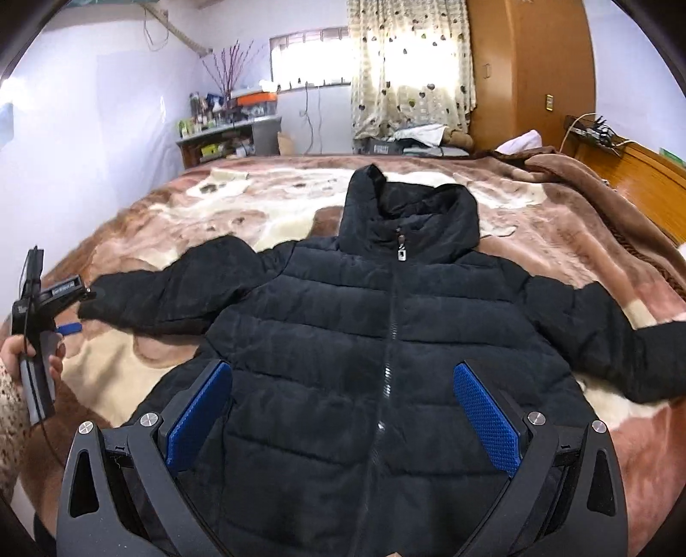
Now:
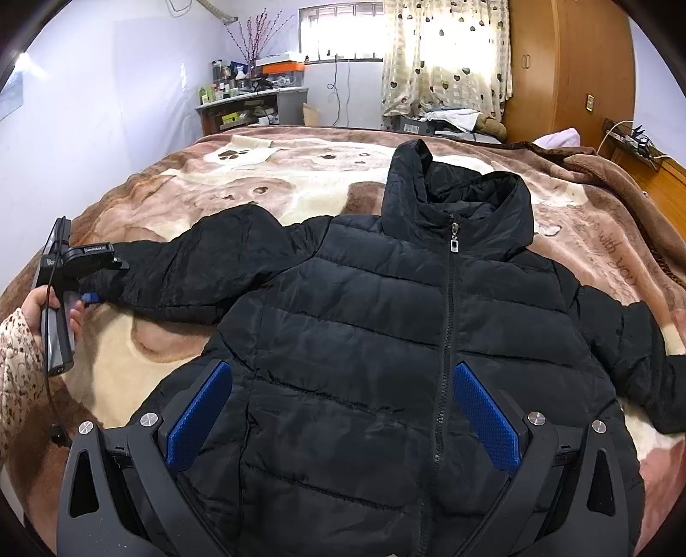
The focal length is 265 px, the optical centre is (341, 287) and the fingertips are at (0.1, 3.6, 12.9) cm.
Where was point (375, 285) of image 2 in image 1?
[330, 293]
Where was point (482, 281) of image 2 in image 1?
[425, 282]
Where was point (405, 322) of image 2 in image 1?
[354, 320]
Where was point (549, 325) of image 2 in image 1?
[492, 313]
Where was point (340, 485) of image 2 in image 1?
[301, 445]
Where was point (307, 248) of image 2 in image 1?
[276, 268]
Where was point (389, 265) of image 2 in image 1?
[342, 276]
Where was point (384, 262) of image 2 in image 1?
[338, 274]
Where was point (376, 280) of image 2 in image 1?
[331, 289]
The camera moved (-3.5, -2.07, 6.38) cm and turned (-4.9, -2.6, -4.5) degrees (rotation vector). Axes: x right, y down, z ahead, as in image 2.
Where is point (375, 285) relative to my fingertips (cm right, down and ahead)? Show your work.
In image 1: (330, 293)
Lens distortion: small
With the camera's turn undone = (330, 293) rotated by (4.9, 2.6, 4.5) degrees = (342, 270)
Disparity in x = 342 − 375 = -33 px
Pixels from centre = 342 − 341 = 1 px
Depth = (focal length × move right − pixels from centre × move ahead) / disparity = (265 × (-3.5) − 1 × 6.38) / (-33) = (-927.5 − 6.38) / (-33) = -933.88 / (-33) = 28.3 cm
Right of the camera = (x − centre x) × depth / focal length = (375 − 341) × 28.3 / 265 = 3.6 cm
Down from the camera = (y − centre y) × depth / focal length = (285 − 287) × 28.3 / 265 = -0.2 cm
Offset = (right, down, depth) − fingertips = (3.6, -0.2, 28.3) − (0.1, 3.6, 12.9) = (3.5, -3.8, 15.4) cm
Would the fingertips close on that exact spot? no
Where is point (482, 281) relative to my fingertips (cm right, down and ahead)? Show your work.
In image 1: (425, 282)
Lens distortion: too large to triangulate
Depth ≈ 29.2 cm
Right of the camera ≈ 17.3 cm
Down from the camera ≈ -0.8 cm
Offset = (right, down, depth) − fingertips = (17.3, -0.8, 29.2) − (0.1, 3.6, 12.9) = (17.2, -4.4, 16.3) cm
Would the fingertips close on that exact spot? no
